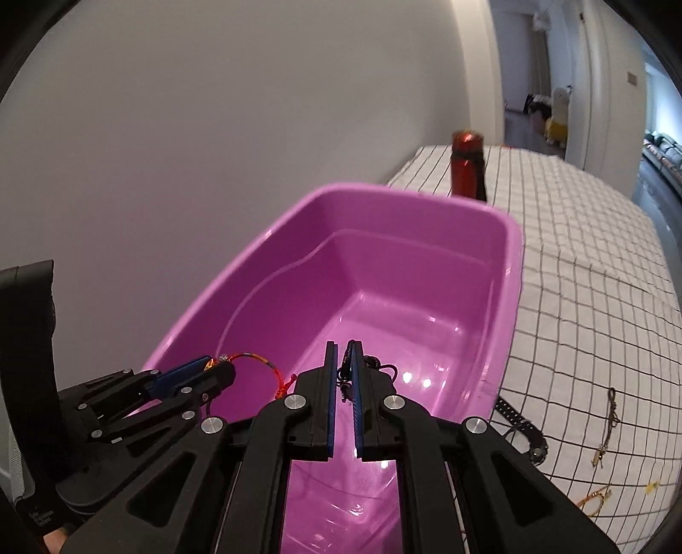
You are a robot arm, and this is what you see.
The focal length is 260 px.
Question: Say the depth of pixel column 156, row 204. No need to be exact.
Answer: The camera is 0.25 metres from pixel column 156, row 204.

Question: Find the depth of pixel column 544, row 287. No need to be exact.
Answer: About 0.34 metres.

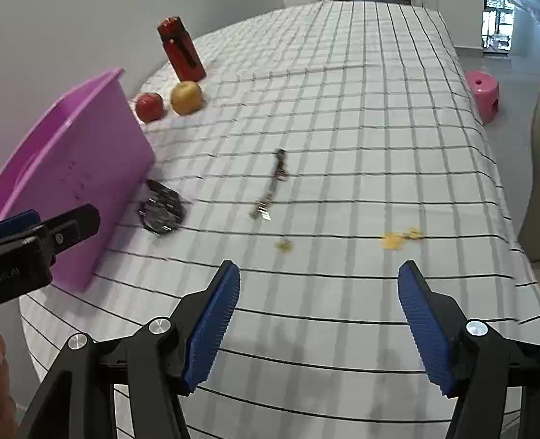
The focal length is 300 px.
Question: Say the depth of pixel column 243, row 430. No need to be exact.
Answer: The camera is 0.23 metres from pixel column 243, row 430.

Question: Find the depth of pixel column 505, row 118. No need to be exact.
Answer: About 1.31 metres.

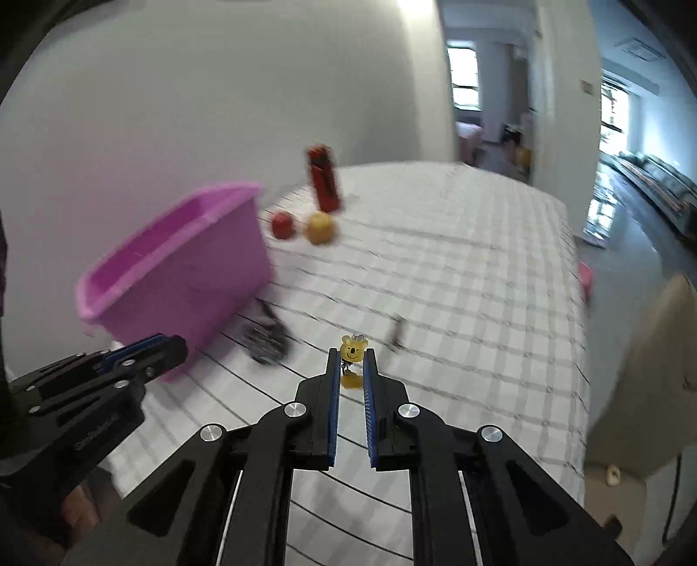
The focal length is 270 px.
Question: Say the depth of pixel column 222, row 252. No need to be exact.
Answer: The camera is 0.38 metres from pixel column 222, row 252.

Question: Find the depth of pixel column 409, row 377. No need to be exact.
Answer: About 0.31 metres.

